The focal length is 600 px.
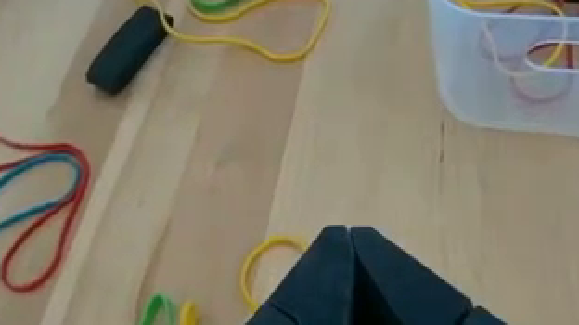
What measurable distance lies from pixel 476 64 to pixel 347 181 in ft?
0.257

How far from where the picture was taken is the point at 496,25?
8.52 inches

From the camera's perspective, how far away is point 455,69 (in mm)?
250

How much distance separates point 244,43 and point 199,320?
155 millimetres

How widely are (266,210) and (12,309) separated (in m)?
0.126

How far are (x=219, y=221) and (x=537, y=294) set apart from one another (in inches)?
5.47

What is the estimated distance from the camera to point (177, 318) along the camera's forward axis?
0.260 meters

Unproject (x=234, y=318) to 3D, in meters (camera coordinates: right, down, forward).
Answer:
(-0.023, 0.066, 0.256)

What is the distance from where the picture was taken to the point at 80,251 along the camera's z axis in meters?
0.285

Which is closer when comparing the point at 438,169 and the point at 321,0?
the point at 438,169

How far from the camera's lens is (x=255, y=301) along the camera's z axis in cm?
25.8

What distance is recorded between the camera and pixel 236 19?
0.348m

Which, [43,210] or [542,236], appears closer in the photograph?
[542,236]

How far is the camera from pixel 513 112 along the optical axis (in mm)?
267

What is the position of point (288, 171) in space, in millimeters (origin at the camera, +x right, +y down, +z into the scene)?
(-1, 4, 289)

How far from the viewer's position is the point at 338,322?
7.0cm

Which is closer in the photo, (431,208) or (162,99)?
(431,208)

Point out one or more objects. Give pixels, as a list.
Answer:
- yellow band (270, 257)
